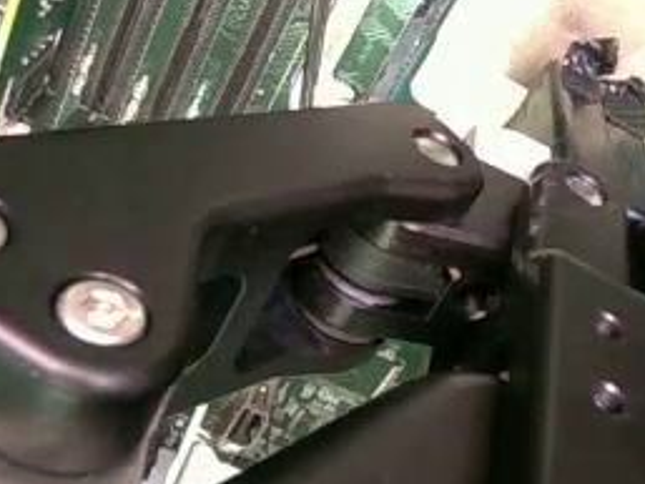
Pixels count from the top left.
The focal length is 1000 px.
The surface at 84,239 — depth? Roughly is fine. Reply in plain English.
Close to 0.08 meters.

The surface at 244,442 — depth? Roughly is fine. Reply in plain English.
Close to 0.23 meters.

The surface at 407,6 — depth? Roughly is fine. Reply in plain English.
Close to 0.17 meters.

The surface at 427,214 — depth? Roughly is fine. Reply in plain English.
Close to 0.11 meters.

The surface at 596,71 — depth? Roughly is fine. Reply in plain English.
Close to 0.15 meters.

The surface at 523,415 — depth? Roughly is fine. Reply in plain English.
Close to 0.08 meters.

If I'm looking through this camera, how far away is the surface at 535,221? Roughly is fine. Reply in plain English.
Roughly 0.11 meters.

I'm wondering how far the surface at 535,221 is from the surface at 244,442. Roughly is fine. Reply in plain English.
0.13 meters

